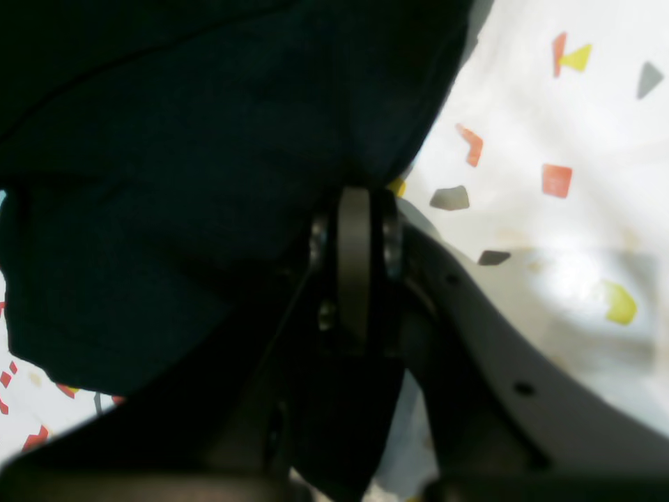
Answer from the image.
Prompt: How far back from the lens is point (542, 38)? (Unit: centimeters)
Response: 8.5 centimeters

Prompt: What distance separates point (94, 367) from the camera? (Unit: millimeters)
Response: 162 millimeters

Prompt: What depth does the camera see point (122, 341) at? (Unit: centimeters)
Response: 15.7 centimeters

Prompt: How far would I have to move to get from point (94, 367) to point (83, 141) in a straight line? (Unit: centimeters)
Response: 8.8 centimeters

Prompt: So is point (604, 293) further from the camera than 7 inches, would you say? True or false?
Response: False

